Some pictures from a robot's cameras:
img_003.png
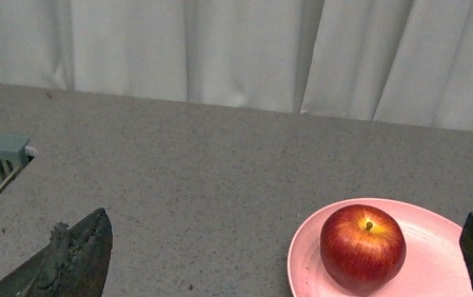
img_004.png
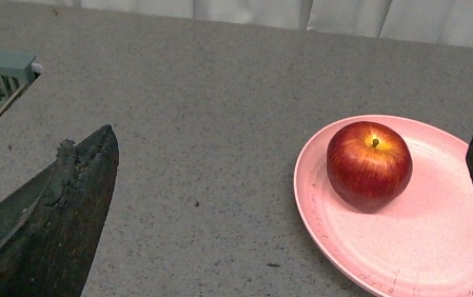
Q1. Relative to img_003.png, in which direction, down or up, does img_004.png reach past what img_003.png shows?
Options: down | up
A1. down

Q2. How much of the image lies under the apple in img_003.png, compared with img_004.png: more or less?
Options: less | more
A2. less

